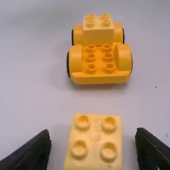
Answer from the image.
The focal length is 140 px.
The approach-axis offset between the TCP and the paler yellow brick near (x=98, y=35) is 7.7cm.
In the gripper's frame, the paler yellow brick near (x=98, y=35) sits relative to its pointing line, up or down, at 5.7cm up.
